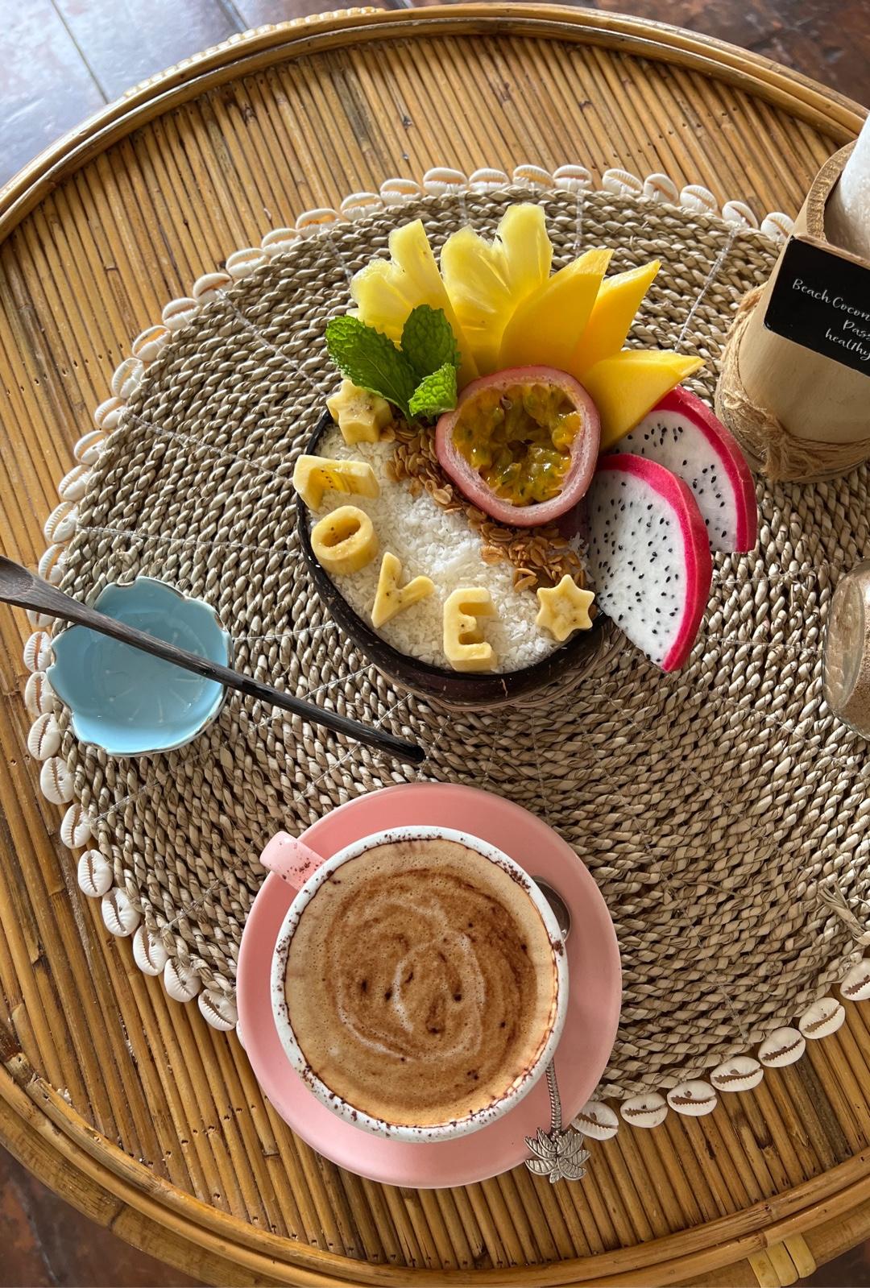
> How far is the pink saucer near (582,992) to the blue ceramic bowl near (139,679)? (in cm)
22.1
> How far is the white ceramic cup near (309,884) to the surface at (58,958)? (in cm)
14.2
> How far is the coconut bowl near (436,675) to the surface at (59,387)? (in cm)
24.4
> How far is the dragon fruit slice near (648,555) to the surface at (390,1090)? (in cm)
21.4
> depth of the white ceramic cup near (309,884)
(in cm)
56.5
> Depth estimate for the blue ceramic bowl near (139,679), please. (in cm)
64.9
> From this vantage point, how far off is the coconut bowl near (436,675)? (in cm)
57.2
